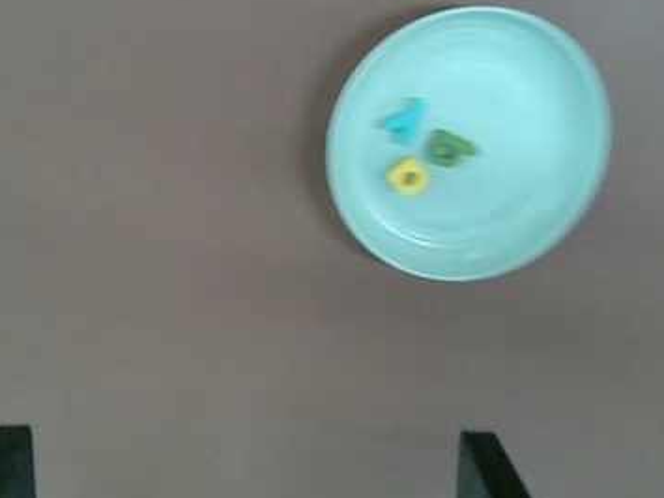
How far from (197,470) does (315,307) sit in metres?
0.178

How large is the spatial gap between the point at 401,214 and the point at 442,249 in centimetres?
4.2

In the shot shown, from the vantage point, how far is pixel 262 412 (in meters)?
0.601

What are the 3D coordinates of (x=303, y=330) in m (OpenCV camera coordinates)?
(-0.023, 0.063, 0.576)

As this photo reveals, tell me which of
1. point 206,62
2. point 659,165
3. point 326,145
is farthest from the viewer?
point 659,165

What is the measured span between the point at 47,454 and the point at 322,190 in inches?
12.32

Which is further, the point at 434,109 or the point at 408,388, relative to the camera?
the point at 408,388

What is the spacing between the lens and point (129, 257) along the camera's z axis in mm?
534

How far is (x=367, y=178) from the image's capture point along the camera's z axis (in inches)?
20.65

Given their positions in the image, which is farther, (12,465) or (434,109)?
(434,109)

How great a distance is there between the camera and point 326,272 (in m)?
0.559

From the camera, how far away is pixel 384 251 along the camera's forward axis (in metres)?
0.531

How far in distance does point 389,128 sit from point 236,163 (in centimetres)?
11.2

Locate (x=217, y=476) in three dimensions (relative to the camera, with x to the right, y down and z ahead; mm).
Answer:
(-96, 189, 622)

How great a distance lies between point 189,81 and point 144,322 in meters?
0.191

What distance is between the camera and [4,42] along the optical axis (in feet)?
1.513

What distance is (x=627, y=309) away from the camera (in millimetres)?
605

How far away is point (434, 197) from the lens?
1.770 ft

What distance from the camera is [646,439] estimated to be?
66.0cm

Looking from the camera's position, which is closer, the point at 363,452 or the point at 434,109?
the point at 434,109

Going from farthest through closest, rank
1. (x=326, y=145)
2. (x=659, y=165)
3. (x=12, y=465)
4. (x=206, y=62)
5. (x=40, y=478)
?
(x=40, y=478)
(x=659, y=165)
(x=326, y=145)
(x=206, y=62)
(x=12, y=465)

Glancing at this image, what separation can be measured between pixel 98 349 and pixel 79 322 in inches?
1.03

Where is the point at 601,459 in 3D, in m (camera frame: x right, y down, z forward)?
(0.236, 0.183, 0.663)
